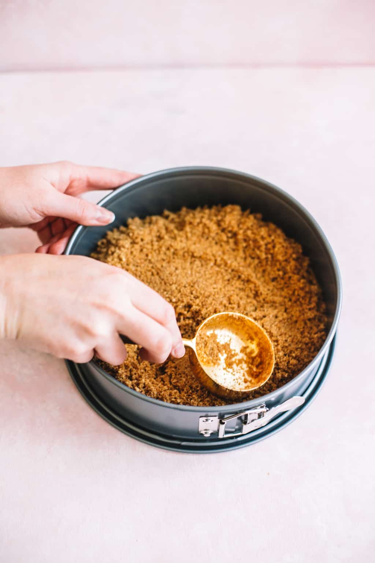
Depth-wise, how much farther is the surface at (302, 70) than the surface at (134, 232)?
Depth difference is 14 centimeters.

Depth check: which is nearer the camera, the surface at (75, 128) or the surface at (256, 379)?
The surface at (256, 379), it seems.

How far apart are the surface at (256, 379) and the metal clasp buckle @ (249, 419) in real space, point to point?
Looks like 4 centimeters.

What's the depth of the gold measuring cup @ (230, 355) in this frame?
It's about 52 centimeters away.

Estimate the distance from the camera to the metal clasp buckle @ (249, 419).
Looks like 47 centimeters.

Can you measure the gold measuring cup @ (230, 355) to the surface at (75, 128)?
Close to 31 centimeters.

